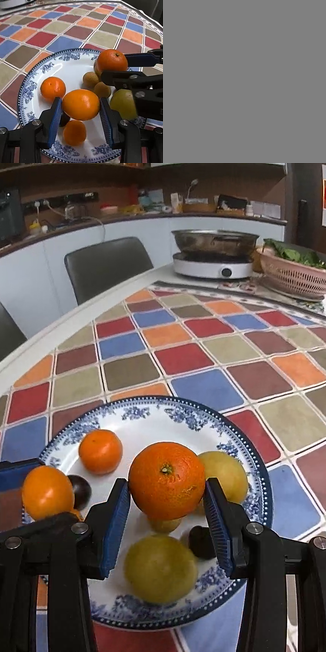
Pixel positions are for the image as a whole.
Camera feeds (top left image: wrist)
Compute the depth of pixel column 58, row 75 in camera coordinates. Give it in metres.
0.219 m
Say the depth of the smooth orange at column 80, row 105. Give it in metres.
0.099 m
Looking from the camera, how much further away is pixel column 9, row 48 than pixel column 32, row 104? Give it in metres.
0.094 m
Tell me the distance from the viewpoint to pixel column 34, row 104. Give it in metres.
0.177 m
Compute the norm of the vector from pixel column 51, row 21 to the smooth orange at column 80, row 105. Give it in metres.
0.361 m
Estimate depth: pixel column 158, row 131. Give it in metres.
0.066 m
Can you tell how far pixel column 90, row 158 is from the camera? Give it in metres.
0.132 m
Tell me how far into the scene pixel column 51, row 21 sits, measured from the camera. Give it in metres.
0.362 m
